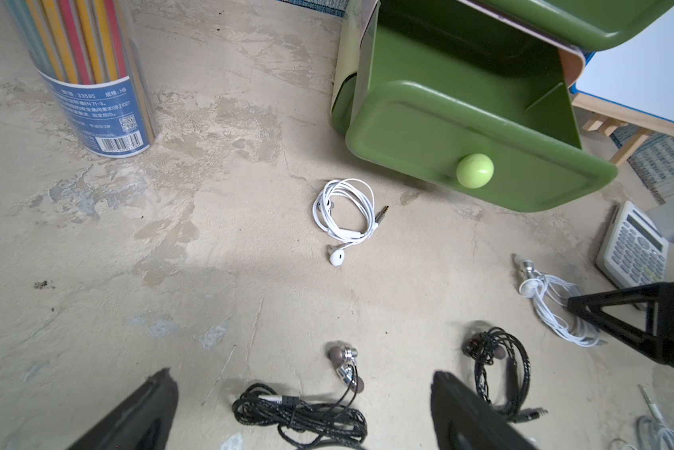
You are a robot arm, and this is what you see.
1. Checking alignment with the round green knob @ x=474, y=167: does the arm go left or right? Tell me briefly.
I'd say right.
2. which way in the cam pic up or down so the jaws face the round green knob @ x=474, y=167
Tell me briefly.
That's a move up.
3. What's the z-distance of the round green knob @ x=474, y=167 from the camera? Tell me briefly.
Looks like 19.2cm.
